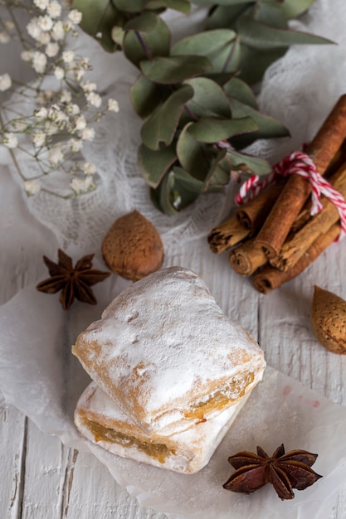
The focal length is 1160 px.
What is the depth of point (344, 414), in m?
0.40
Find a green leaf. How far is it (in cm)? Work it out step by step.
Pixel: (272, 36)
Edges: (238, 31), (331, 42)
Apparent size = √((331 − 238)² + (42 − 31)²) = 94 px
Real size ≈ 3.7 cm
Distance from the camera = focal length × real size / apparent size = 1160 × 3.7 / 94 = 45.7 cm
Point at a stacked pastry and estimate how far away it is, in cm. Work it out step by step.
Pixel: (165, 373)
Edges: (142, 461), (190, 272)
Apparent size = √((190 − 142)² + (461 − 272)²) = 195 px
Real size ≈ 6.4 cm
Distance from the camera = focal length × real size / apparent size = 1160 × 6.4 / 195 = 38.1 cm
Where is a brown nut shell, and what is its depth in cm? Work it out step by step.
Pixel: (133, 247)
Edges: (127, 214), (138, 279)
Apparent size = √((138 − 127)² + (279 − 214)²) = 66 px
Real size ≈ 2.5 cm
Distance from the camera = focal length × real size / apparent size = 1160 × 2.5 / 66 = 43.9 cm
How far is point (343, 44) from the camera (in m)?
0.47
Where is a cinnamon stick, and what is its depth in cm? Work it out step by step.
Pixel: (305, 260)
Edges: (256, 289), (339, 231)
Apparent size = √((339 − 256)² + (289 − 231)²) = 101 px
Real size ≈ 3.8 cm
Distance from the camera = focal length × real size / apparent size = 1160 × 3.8 / 101 = 43.6 cm
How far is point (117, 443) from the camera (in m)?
0.40
